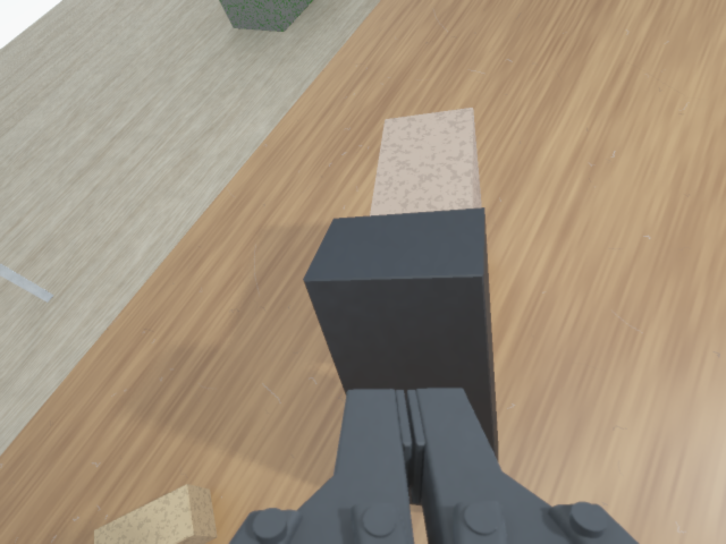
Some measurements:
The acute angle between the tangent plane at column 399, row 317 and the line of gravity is 20°.
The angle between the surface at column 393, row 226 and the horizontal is 20°.
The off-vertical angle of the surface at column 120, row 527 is 90°.
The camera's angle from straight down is 36°.
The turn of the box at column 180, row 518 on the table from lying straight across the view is 22°.
